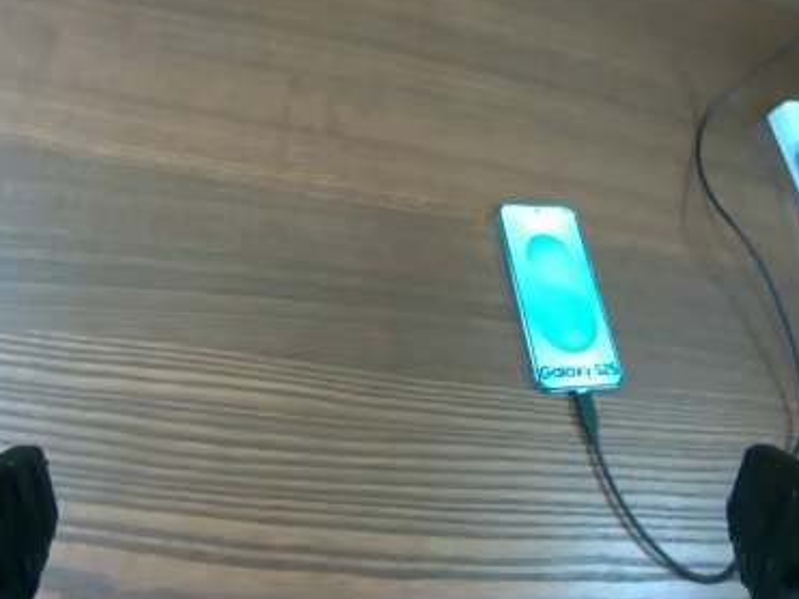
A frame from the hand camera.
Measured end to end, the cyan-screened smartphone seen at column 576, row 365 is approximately 142 mm.
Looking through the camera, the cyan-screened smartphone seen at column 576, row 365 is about 486 mm away.
